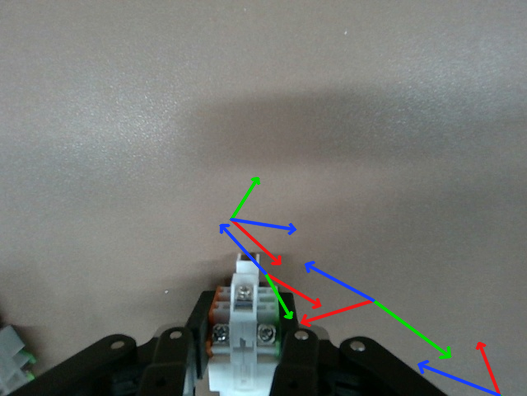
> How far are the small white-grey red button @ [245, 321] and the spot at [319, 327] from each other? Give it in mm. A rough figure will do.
about 48 millimetres
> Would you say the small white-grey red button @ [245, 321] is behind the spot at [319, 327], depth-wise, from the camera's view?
no
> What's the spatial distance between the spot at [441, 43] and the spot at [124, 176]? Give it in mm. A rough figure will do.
about 155 millimetres
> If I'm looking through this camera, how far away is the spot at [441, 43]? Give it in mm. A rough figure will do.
about 139 millimetres
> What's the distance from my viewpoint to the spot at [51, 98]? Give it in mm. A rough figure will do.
about 140 millimetres
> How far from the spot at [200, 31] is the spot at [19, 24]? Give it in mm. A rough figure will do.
about 75 millimetres
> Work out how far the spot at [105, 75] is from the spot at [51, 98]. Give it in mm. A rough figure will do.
about 26 millimetres
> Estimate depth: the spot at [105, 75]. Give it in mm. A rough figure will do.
about 139 millimetres
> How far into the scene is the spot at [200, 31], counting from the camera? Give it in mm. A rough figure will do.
about 136 millimetres
